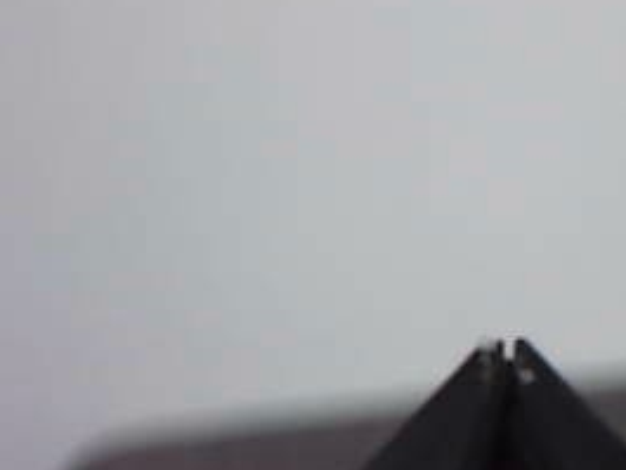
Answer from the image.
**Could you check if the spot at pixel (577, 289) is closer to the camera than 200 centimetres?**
yes

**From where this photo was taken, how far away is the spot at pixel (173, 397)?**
about 87.1 centimetres

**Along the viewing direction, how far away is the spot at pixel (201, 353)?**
about 85.8 centimetres

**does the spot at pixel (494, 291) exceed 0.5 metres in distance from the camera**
yes

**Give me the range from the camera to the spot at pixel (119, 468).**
about 84.3 centimetres

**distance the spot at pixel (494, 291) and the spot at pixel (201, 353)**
about 22.9 centimetres

